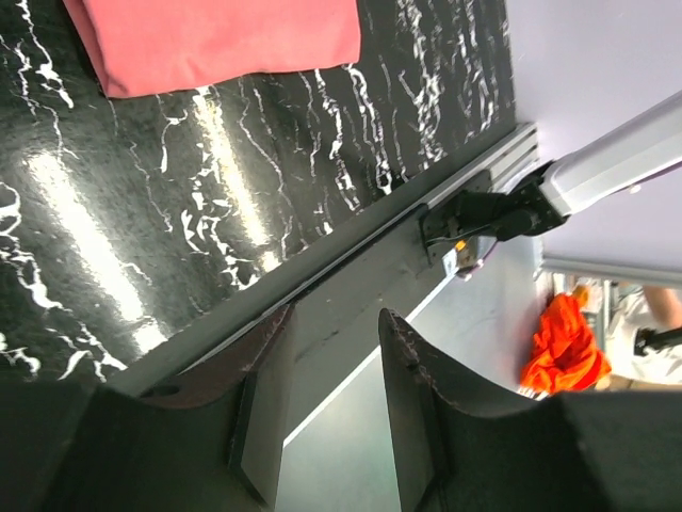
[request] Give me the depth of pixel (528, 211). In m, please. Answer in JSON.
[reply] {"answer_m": 0.490}
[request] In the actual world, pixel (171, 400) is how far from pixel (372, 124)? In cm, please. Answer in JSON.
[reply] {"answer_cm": 44.0}
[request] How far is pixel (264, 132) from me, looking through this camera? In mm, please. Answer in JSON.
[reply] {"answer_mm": 364}
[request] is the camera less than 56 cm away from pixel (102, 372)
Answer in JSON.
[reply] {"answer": true}
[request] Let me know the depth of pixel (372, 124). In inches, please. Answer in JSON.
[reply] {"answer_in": 18.2}
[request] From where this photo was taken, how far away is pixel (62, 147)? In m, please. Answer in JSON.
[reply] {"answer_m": 0.260}
